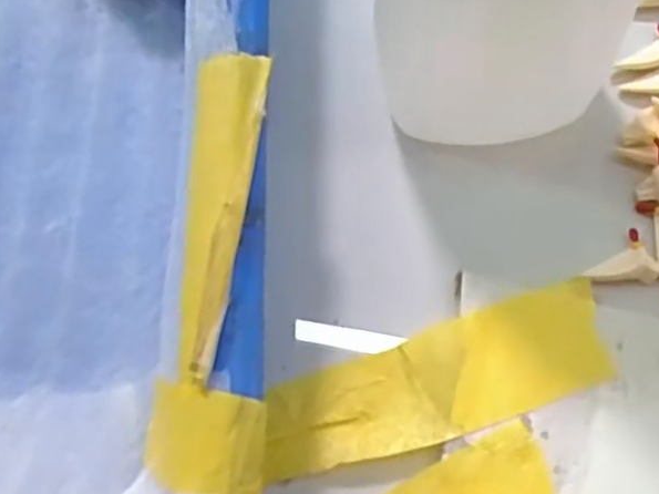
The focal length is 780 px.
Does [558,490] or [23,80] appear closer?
[558,490]

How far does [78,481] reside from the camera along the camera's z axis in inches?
5.32

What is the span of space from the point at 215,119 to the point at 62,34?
6.0 cm

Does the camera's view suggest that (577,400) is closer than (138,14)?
Yes

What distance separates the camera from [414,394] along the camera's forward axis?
14.3cm

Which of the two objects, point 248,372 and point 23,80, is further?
point 23,80

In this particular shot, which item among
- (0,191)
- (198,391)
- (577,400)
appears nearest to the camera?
(198,391)

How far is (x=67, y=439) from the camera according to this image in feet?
0.462

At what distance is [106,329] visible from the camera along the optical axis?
0.496 feet

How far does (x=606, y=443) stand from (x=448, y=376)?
0.030 m

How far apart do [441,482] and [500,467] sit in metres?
0.011

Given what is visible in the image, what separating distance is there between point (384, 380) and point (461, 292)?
0.022 m

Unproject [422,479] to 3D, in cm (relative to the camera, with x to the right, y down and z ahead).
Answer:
(1.6, 4.1, 13.6)

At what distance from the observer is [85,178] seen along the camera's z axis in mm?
160

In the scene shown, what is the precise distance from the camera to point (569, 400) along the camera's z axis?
0.457 ft

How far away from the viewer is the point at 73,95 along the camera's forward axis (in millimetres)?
167

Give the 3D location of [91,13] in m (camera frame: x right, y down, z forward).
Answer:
(-0.052, -0.051, 0.173)

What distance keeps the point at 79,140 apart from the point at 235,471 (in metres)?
0.083

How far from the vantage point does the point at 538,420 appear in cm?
13.8

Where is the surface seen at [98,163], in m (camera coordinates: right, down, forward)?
(-0.047, -0.017, 0.161)

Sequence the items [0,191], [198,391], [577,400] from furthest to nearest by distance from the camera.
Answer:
[0,191]
[577,400]
[198,391]

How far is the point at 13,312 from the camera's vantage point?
0.152m
